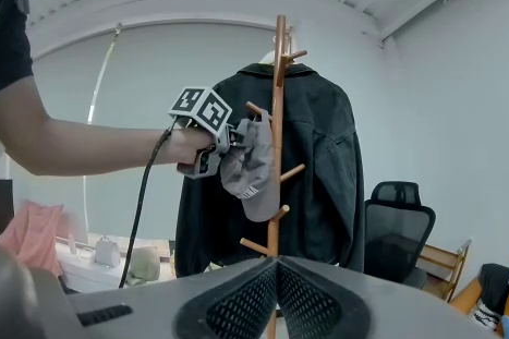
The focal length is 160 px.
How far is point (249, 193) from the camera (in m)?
0.389
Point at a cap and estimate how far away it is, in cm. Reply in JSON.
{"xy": [247, 164], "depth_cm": 38.7}
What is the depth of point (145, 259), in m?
0.953
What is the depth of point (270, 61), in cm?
47.4
